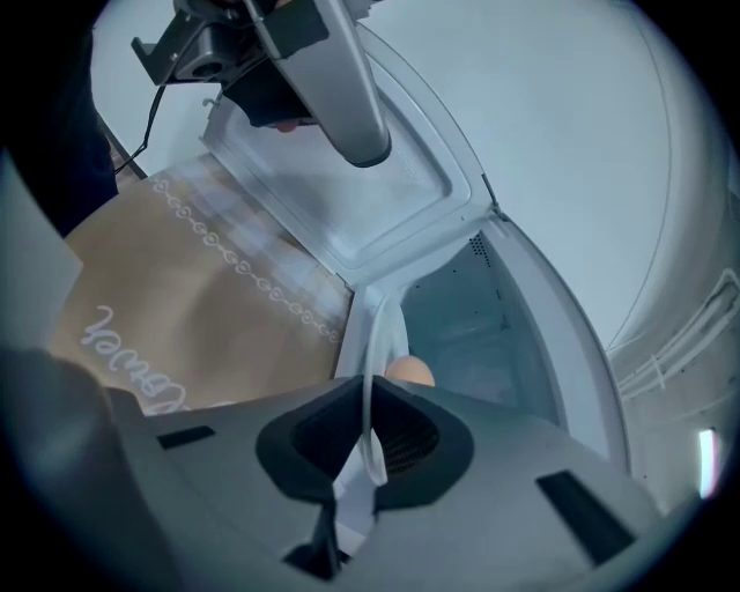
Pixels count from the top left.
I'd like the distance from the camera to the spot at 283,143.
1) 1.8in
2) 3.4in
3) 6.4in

3

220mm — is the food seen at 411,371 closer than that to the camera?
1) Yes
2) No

1

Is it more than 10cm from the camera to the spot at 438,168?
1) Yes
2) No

1

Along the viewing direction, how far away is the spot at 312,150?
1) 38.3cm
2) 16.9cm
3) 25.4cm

2

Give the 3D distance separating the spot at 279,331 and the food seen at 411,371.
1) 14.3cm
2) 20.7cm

1

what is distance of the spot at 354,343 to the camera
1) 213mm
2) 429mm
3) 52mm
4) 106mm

1

